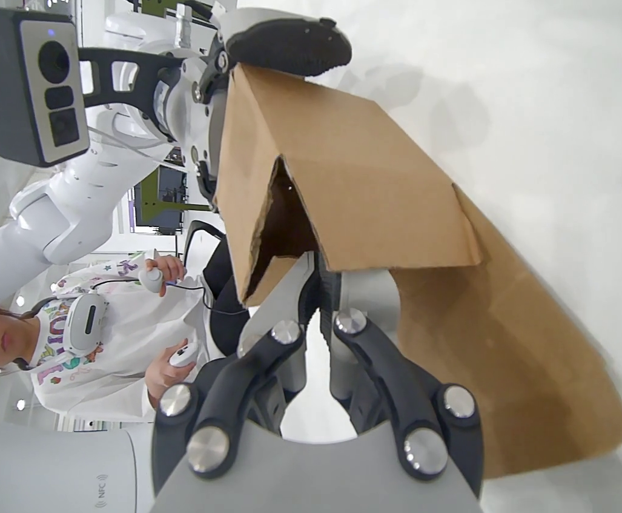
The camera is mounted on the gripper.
Work out how far the carton @ [351, 183] is from the camera's viewpoint. Measure in cm. Leave out the unit.
9.7
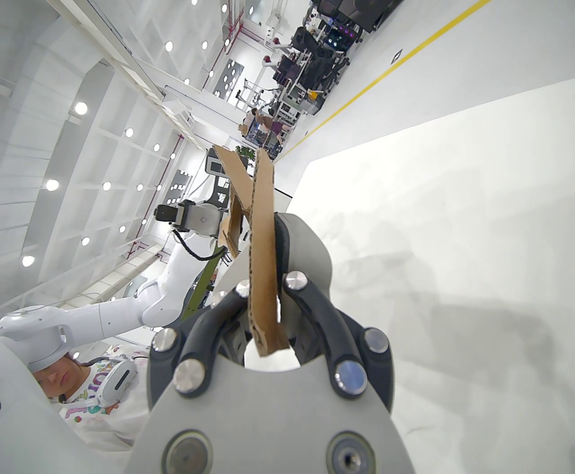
Work out how far the carton @ [263, 211] is from the camera's viewpoint. Measure in cm. Leave out the unit.
10.6
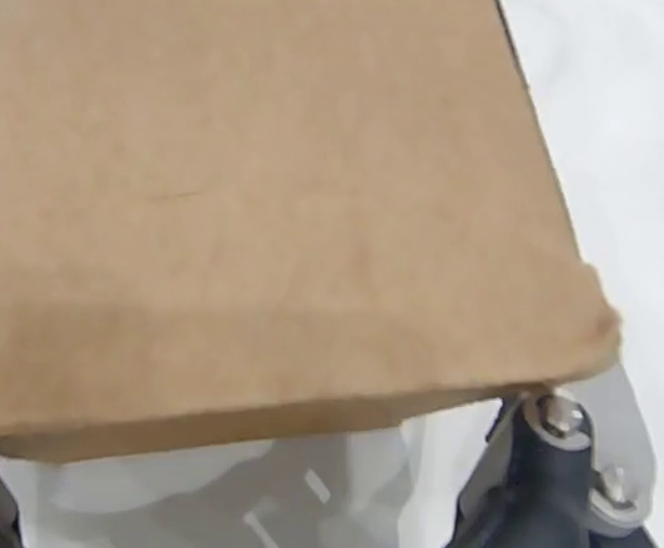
Work out how far the carton @ [221, 140] is from the camera's viewpoint. Measure in cm. Leave out the unit.
7.7
